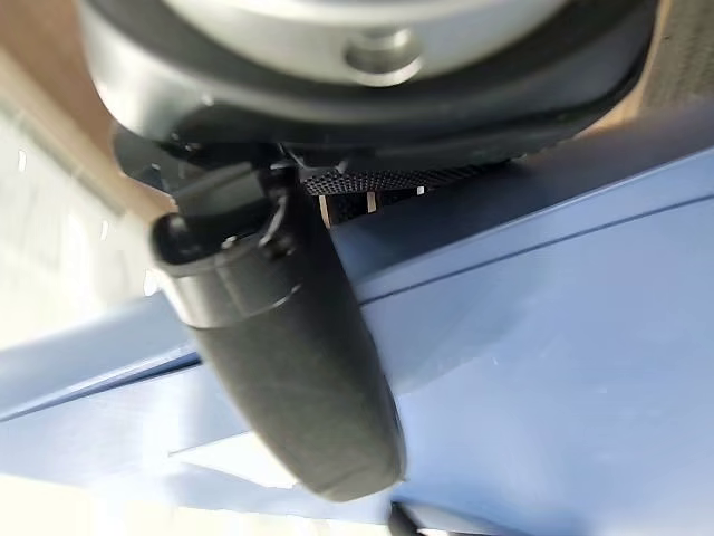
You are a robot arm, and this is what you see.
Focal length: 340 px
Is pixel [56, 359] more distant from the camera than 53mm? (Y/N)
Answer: Y
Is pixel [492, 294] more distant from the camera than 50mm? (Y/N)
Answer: Y
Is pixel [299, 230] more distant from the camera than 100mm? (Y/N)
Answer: N
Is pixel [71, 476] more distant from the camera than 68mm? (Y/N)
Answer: Y
